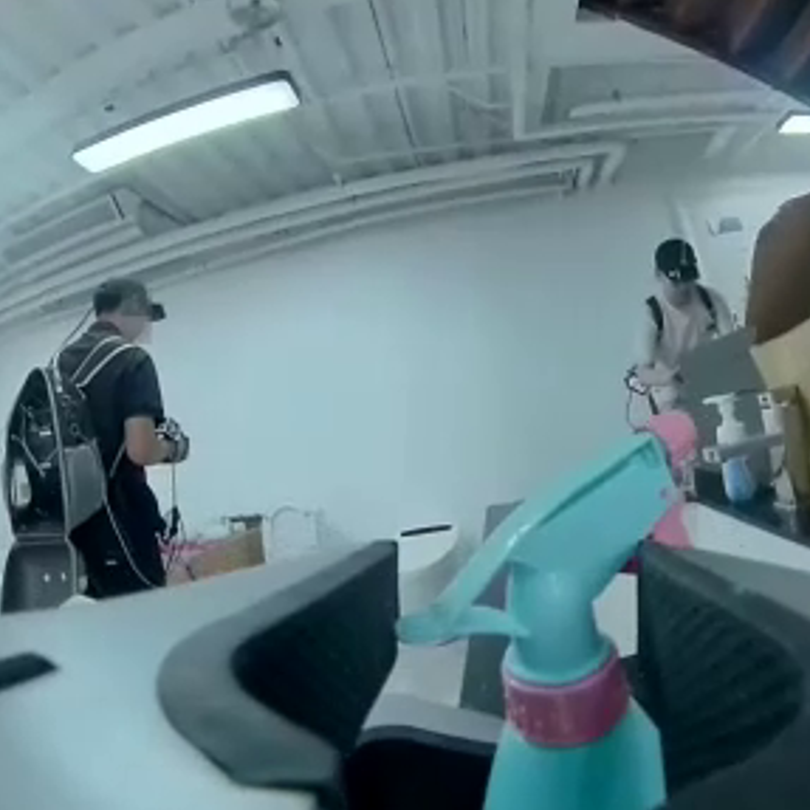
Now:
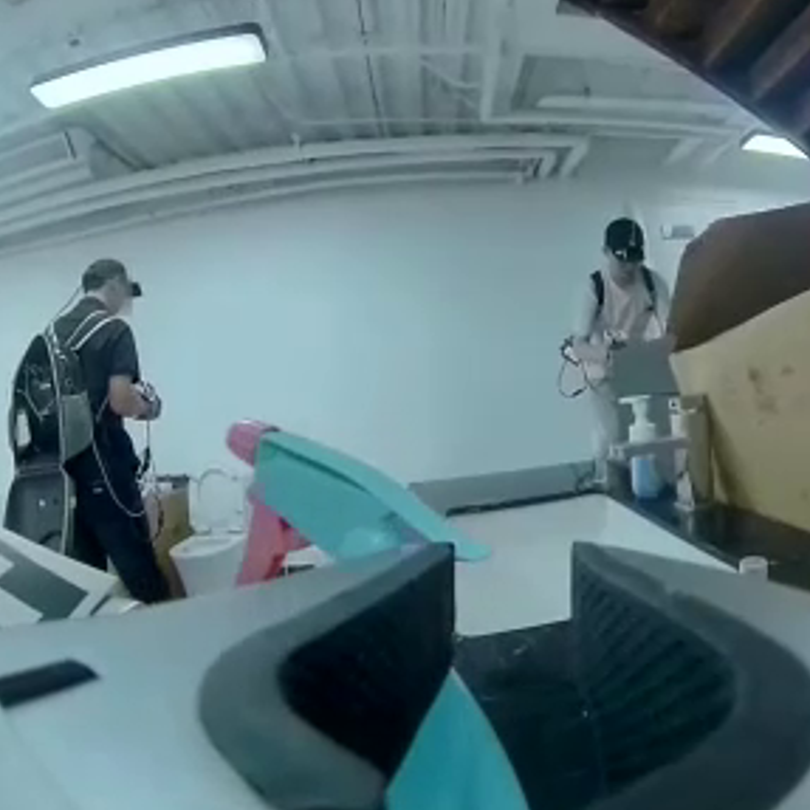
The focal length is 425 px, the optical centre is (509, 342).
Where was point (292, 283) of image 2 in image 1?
[346, 319]
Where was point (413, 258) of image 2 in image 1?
[462, 282]
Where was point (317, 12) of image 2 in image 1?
[342, 52]
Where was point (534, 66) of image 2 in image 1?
[561, 77]
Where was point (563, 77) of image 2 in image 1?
[590, 85]
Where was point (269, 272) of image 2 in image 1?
[323, 310]
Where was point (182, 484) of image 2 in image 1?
[255, 523]
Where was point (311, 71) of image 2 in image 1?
[343, 111]
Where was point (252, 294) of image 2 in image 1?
[309, 334]
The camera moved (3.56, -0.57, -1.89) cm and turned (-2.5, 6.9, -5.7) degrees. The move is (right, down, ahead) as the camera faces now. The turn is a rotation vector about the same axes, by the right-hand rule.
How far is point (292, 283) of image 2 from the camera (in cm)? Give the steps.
Match in image 1: (346, 319)
Lens distortion: too large to triangulate
Estimated depth ≈ 261.9 cm
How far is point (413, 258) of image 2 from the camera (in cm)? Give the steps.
Match in image 1: (462, 282)
Lens distortion: small
Corrected for the turn = (462, 282) rotated by (2.5, -6.9, 5.7) degrees = (416, 254)
Disparity in y = 254 - 258 = -4 px, too small to triangulate
Estimated depth ≈ 275.3 cm
